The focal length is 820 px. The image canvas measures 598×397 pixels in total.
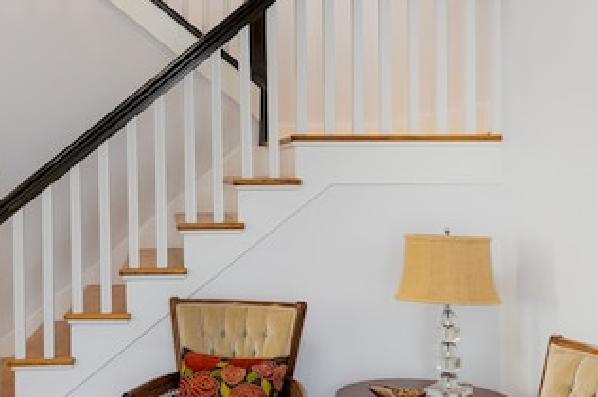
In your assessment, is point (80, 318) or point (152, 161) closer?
point (80, 318)

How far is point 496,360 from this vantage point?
3.69 metres

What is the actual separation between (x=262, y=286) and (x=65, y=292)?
1.55 m

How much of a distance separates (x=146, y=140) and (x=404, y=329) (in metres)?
1.97

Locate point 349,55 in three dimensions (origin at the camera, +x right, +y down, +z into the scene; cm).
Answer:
(34, -99, 572)

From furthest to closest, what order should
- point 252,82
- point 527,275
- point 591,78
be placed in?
point 252,82 → point 527,275 → point 591,78

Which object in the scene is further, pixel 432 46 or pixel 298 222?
pixel 432 46

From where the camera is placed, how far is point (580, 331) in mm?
3028

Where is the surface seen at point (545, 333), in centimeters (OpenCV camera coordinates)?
(93, 51, 330)

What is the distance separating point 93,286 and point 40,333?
1.37ft

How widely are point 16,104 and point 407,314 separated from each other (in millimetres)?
2521

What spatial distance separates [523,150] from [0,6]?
117 inches

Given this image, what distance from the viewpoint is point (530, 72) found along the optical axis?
3.37 metres

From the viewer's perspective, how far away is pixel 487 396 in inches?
130

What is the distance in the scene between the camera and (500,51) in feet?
11.9

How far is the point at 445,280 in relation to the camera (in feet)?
10.2

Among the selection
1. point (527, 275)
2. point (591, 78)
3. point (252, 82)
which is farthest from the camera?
point (252, 82)

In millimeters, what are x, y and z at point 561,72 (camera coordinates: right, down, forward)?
(945, -461, 3115)

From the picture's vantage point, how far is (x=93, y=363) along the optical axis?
3531 mm

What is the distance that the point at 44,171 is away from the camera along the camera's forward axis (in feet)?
11.3

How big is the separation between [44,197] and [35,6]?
1644 mm

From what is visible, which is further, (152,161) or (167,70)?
(152,161)

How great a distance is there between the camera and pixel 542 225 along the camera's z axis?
3298 millimetres
